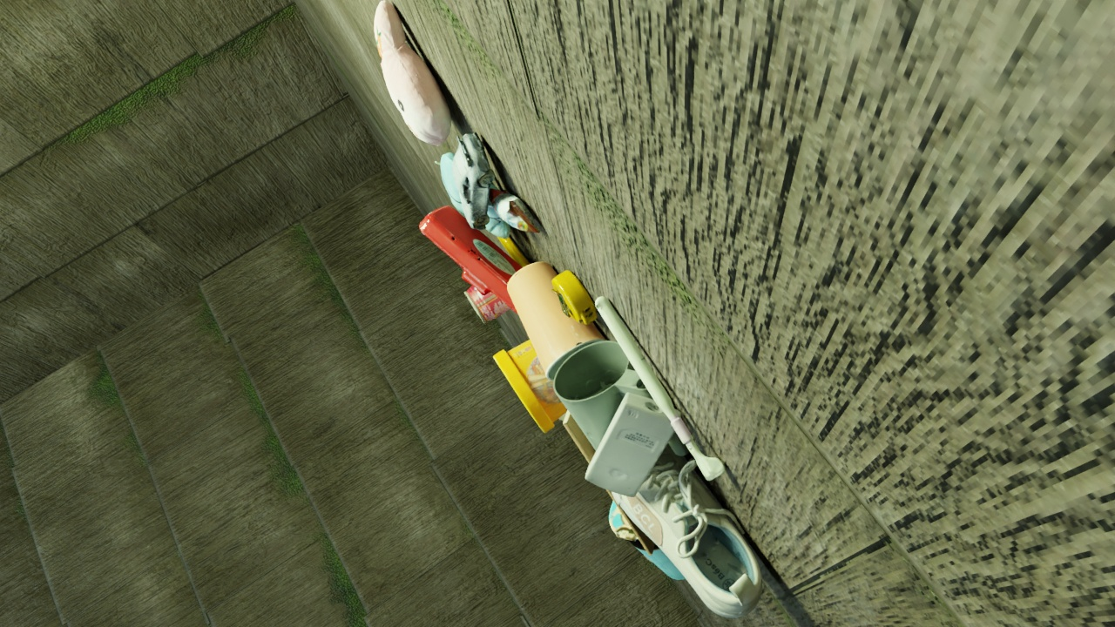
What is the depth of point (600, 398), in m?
0.760
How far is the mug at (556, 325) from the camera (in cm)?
90.3
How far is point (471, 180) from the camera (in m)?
0.843
